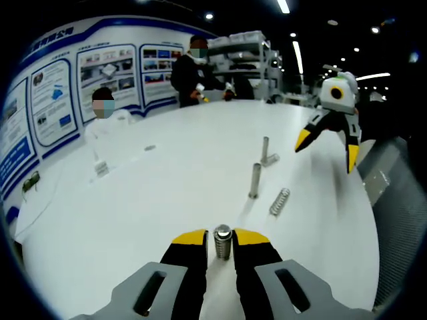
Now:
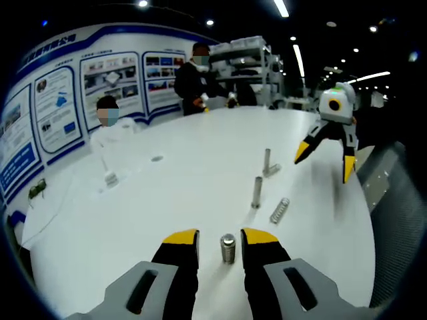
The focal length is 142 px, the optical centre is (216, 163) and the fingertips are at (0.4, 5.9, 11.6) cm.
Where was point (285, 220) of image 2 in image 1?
[285, 212]
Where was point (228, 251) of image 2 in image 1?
[223, 246]
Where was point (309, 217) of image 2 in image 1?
[310, 209]
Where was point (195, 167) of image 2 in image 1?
[190, 156]
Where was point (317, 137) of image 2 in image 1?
[318, 126]
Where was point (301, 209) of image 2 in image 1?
[301, 200]
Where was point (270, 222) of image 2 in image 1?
[269, 214]
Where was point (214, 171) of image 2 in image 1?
[209, 160]
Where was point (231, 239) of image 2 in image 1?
[226, 231]
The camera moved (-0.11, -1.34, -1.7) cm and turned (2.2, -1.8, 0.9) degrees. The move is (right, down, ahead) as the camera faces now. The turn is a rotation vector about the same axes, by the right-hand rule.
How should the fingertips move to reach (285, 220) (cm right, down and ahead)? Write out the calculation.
Same point in image 1: (285, 212)
Lens distortion: too large to triangulate
Depth ≈ 19.4 cm
Right of the camera ≈ 11.0 cm
Down from the camera ≈ 9.1 cm
From the fingertips = (right, down, depth) - fingertips = (11.0, 9.1, 19.4) - (0.4, 5.9, 11.6) = (10.6, 3.2, 7.8) cm
Between the fingers? no
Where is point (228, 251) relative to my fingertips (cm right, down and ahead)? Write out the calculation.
Same point in image 1: (223, 246)
Lens distortion: too large to triangulate
Depth ≈ 12.5 cm
Right of the camera ≈ 1.2 cm
Down from the camera ≈ 9.0 cm
From the fingertips = (right, down, depth) - fingertips = (1.2, 9.0, 12.5) - (0.4, 5.9, 11.6) = (0.8, 3.1, 0.9) cm
Between the fingers? no
